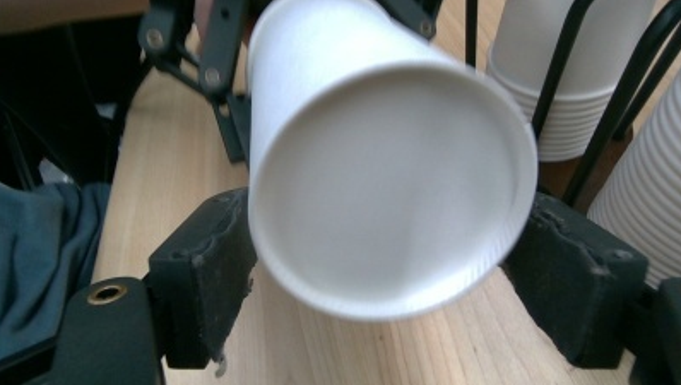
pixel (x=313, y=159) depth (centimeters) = 7.1
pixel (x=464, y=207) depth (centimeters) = 8.0
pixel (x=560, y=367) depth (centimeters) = 16.9
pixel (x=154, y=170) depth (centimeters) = 30.0
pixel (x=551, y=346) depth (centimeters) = 17.4
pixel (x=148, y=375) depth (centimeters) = 4.9
